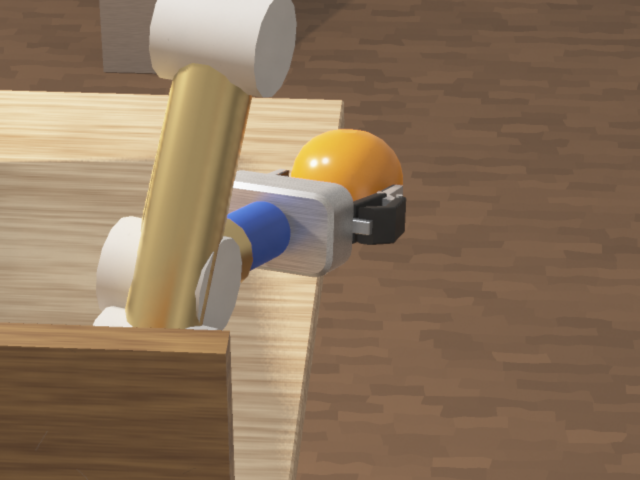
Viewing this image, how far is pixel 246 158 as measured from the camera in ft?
7.002

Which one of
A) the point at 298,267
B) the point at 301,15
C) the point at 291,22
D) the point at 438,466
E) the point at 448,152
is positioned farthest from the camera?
the point at 301,15

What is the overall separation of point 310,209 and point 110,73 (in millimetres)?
2610

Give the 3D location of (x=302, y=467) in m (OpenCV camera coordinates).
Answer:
(-0.023, 0.305, 3.244)

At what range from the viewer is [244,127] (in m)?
1.513

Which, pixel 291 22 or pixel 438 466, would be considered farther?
pixel 438 466

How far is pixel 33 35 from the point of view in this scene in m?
4.346

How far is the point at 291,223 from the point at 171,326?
7.45 inches

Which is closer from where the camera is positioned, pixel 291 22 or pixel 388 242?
pixel 291 22

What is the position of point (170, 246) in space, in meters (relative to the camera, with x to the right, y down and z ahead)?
(-0.092, 0.004, 1.492)

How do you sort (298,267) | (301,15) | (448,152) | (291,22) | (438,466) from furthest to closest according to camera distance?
(301,15) → (448,152) → (438,466) → (298,267) → (291,22)

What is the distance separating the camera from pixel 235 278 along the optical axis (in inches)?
60.95

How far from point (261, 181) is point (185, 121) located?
18.8 centimetres

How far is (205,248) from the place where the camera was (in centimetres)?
149.8

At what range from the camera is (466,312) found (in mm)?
3564

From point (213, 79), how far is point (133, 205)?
587 mm

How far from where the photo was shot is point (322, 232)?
164.7 cm

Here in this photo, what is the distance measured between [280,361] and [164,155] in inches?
15.63

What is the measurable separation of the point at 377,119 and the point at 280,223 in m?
2.437

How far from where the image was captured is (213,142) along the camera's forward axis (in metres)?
1.492

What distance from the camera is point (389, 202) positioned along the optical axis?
1714 millimetres

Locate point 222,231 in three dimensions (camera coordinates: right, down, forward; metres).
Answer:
(-0.061, -0.005, 1.513)
